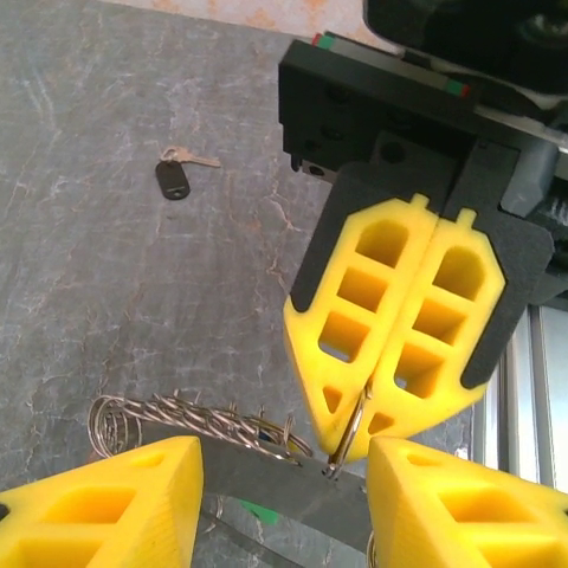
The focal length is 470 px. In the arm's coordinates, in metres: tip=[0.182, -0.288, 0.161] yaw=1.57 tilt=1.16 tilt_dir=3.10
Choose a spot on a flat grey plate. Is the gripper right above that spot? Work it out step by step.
Flat grey plate: at (266, 479)
Going straight down, the gripper lands: below the picture
Gap right in the picture ≈ -0.002 m
Gap up in the picture ≈ 0.009 m
Picture right, in the arm's axes = (cos(yaw), sin(yaw)) = (cos(1.57), sin(1.57)) = (0.001, 1.000)
Picture up, in the arm's axes = (-sin(yaw), cos(yaw)) = (-1.000, 0.001)
Move = gap right × picture right + gap up × picture up = -0.002 × (0.001, 1.000) + 0.009 × (-1.000, 0.001) = (-0.009, -0.002) m
New position = tip + move = (0.182, -0.288) + (-0.009, -0.002) = (0.173, -0.290) m
Length of the move = √((-0.009)² + (-0.002)²) = 0.009 m
Lined up (within 0.02 m)? 0.009 < 0.02, so yes
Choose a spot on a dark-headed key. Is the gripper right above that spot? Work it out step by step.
Dark-headed key: at (174, 180)
Going straight down, the gripper lands: below the picture
Gap right in the picture ≈ -0.079 m
Gap up in the picture ≈ 0.279 m
Picture right, in the arm's axes = (cos(yaw), sin(yaw)) = (cos(1.57), sin(1.57)) = (0.001, 1.000)
Picture up, in the arm's axes = (-sin(yaw), cos(yaw)) = (-1.000, 0.001)
Move = gap right × picture right + gap up × picture up = -0.079 × (0.001, 1.000) + 0.279 × (-1.000, 0.001) = (-0.279, -0.079) m
New position = tip + move = (0.182, -0.288) + (-0.279, -0.079) = (-0.097, -0.367) m
Length of the move = √((-0.279)² + (-0.079)²) = 0.290 m
Lined up (within 0.02 m)? 0.290 ≥ 0.02, so no
